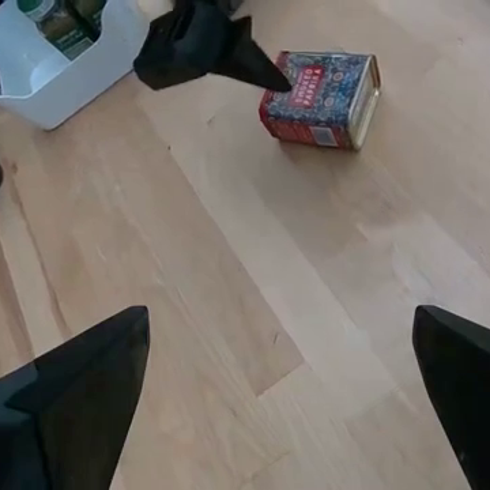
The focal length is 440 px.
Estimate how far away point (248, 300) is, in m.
0.368
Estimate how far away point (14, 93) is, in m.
0.543
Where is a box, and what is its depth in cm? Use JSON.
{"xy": [317, 116], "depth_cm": 33.8}
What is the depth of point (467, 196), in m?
0.319
